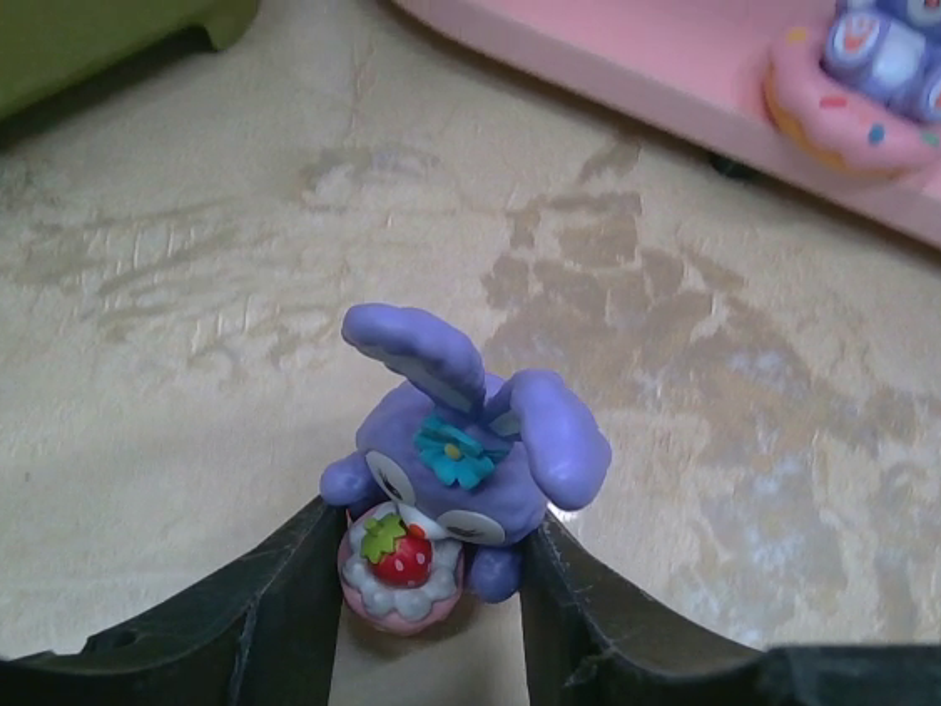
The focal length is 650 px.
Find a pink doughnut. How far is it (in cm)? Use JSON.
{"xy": [849, 133], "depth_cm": 18.2}
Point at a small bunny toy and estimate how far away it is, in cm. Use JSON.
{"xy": [460, 464], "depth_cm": 10.6}
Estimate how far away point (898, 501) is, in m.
0.190
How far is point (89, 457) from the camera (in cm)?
15.8
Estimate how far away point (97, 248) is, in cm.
18.1
